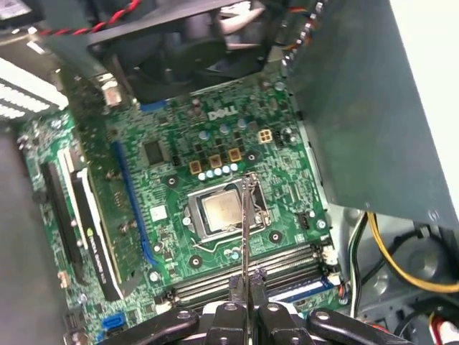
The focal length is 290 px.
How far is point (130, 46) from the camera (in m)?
0.139
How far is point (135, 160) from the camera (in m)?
0.256
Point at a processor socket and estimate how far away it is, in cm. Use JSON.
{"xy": [214, 208], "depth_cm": 25.1}
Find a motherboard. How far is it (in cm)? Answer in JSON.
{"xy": [138, 187], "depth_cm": 25.5}
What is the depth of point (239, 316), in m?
0.101
